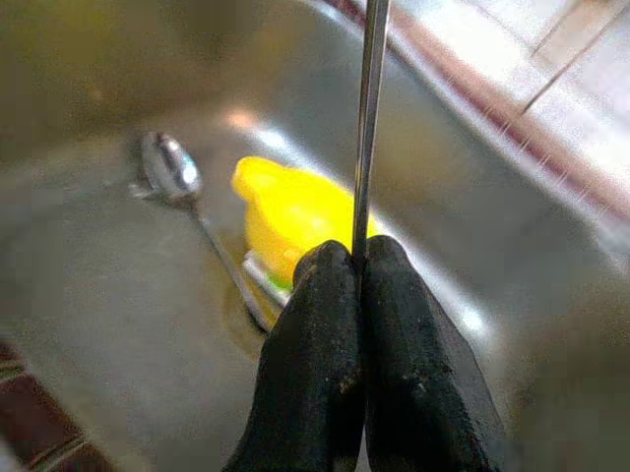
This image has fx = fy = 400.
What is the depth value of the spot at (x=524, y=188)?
approx. 31 cm
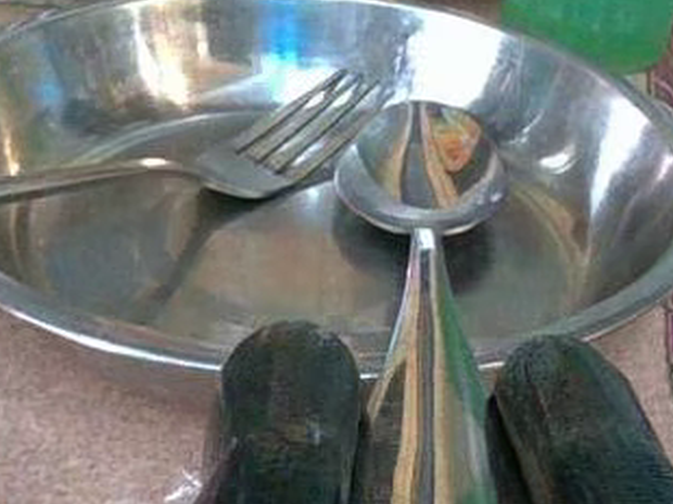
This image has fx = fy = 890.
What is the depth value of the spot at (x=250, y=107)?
approx. 23 cm
